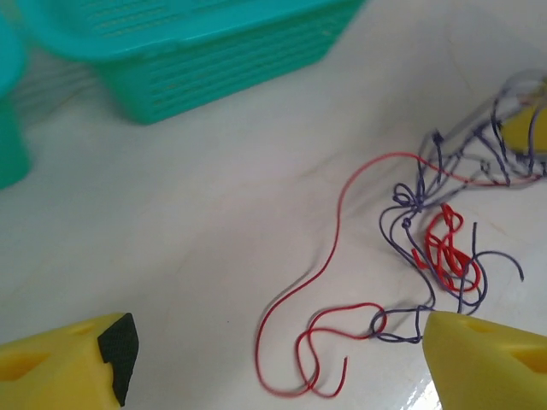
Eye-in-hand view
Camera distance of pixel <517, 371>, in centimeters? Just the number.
6.1
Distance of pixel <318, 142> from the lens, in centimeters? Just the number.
28.4
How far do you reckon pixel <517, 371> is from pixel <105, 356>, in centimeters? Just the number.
8.8
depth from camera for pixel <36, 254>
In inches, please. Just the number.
8.4
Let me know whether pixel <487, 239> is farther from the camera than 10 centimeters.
Yes.
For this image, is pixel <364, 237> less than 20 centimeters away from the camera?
No.
